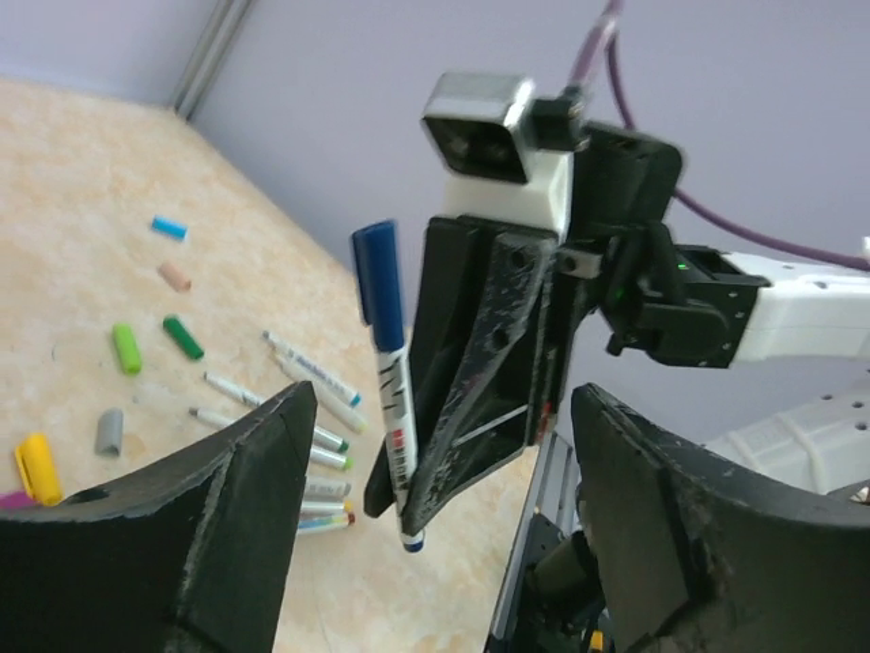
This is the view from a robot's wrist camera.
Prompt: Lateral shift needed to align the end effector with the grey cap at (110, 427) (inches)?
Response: Left 8.1 inches

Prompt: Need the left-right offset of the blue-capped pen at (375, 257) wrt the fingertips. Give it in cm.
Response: Left 2.1 centimeters

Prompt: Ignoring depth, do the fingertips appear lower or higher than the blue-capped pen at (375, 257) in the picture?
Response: Lower

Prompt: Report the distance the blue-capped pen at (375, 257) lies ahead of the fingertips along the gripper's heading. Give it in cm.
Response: 3.4 centimeters

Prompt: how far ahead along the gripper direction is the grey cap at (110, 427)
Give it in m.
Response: 0.077 meters

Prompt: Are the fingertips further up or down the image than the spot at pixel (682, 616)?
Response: Up

